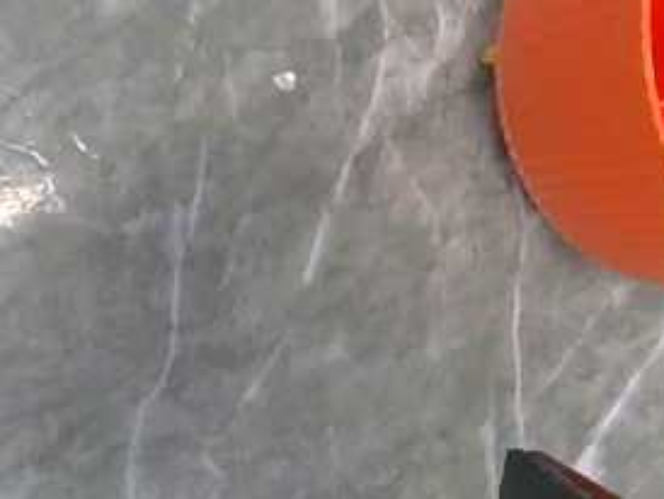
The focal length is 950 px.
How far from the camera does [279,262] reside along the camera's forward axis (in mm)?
320

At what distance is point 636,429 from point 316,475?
0.414 feet

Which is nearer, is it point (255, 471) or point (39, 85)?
point (39, 85)

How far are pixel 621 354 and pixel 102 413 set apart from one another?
19.1 centimetres

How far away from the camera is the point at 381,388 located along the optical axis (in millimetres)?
331

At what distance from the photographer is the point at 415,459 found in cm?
33.5

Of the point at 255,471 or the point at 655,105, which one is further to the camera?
the point at 255,471

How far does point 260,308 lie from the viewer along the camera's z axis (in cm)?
31.8

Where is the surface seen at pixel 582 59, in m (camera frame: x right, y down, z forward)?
(0.067, -0.051, 0.268)

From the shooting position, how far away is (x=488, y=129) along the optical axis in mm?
342

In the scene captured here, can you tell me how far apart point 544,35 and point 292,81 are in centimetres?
8.2

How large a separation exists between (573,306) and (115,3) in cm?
19.1

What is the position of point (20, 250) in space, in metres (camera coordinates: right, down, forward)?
(-0.098, 0.000, 0.295)

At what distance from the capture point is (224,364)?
31.4 cm

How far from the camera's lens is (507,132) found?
0.313 metres

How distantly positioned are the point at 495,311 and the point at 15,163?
0.562 ft

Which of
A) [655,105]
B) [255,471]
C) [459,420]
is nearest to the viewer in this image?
[655,105]

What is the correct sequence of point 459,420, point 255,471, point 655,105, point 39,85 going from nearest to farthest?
point 655,105, point 39,85, point 255,471, point 459,420

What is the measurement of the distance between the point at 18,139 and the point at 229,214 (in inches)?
2.78

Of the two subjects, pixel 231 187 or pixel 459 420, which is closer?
pixel 231 187

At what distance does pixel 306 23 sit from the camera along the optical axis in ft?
1.058

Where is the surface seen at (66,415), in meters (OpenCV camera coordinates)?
(-0.086, 0.054, 0.299)

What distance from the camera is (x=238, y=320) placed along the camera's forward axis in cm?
31.6
